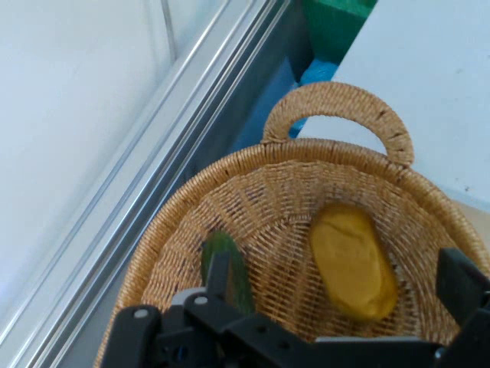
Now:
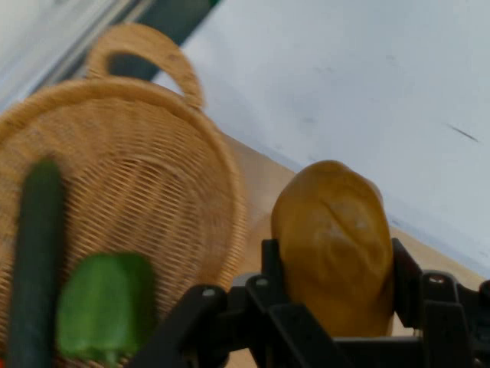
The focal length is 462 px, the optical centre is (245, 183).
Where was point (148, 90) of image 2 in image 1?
[337, 149]
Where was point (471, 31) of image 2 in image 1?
out of view
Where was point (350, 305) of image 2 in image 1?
out of view
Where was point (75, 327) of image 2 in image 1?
out of view
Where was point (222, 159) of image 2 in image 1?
[442, 220]
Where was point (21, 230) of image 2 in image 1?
hidden
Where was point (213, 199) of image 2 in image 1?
[419, 261]
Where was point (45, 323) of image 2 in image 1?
out of view
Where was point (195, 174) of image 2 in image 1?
[387, 233]
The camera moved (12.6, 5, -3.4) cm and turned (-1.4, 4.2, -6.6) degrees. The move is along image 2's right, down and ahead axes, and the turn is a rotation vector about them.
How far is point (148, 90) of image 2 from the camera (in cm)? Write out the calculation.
Same point in image 1: (337, 149)
Lens distortion: small
Without the rotation = (337, 149) rotated by (1.4, -4.2, 6.6) degrees = (306, 147)
Disparity in x = 306 - 148 = 158 px
Pixels from centre = 306 - 245 = 61 px
Depth = (focal length * move right - pixels from centre * move ahead) / disparity = (462 * 12.6 - 61 * (-3.4)) / 158 = (5821.2 - (-207.4)) / 158 = 6028.6 / 158 = 38.2 cm
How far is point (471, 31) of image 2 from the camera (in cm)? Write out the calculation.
Same point in image 1: out of view, so can't triangulate
Estimated depth: about 46.5 cm
